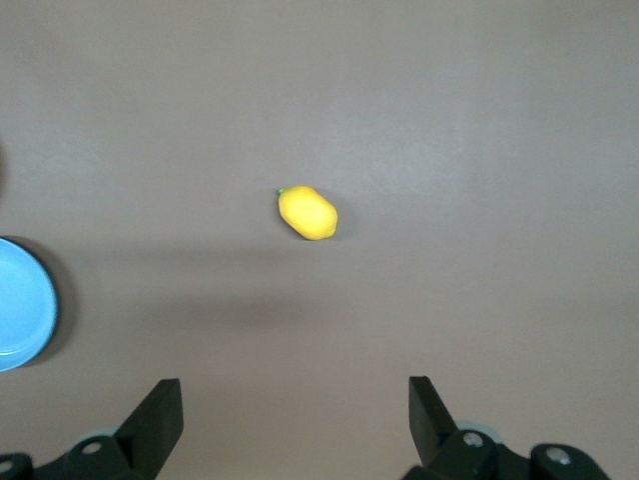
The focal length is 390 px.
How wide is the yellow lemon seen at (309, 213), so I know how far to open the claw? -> The yellow lemon seen at (309, 213): about 0.057 metres.
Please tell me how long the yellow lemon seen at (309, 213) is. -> Looks like 0.095 metres.
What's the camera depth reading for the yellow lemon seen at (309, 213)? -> Around 0.490 metres.
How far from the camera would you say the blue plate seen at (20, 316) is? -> Approximately 0.552 metres.
